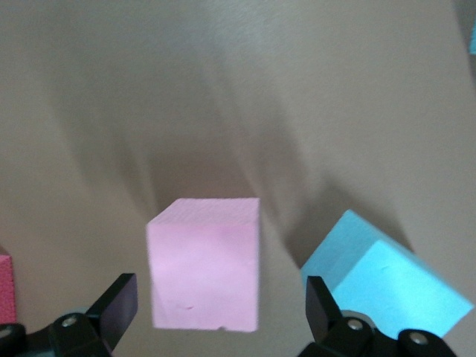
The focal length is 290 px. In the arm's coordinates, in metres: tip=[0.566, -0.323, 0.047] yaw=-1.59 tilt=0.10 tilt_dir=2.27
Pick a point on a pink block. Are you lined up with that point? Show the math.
Pink block: at (204, 262)
Where the gripper would land: (222, 290)
Offset right in the image ≈ -0.008 m
Offset up in the image ≈ 0.020 m
Image right, in the arm's axes = (cos(yaw), sin(yaw)) = (cos(-1.59), sin(-1.59)) = (-0.019, -1.000)
Image up, in the arm's axes = (-sin(yaw), cos(yaw)) = (1.000, -0.019)
Move = offset right × image right + offset up × image up = -0.008 × (-0.019, -1.000) + 0.020 × (1.000, -0.019) = (0.020, 0.008) m
Goal = tip + move = (0.566, -0.323) + (0.020, 0.008) = (0.586, -0.315) m
Length of the move = √(0.020² + 0.008²) = 0.022 m
Lined up (within 0.02 m)? 0.022 ≥ 0.02, so no
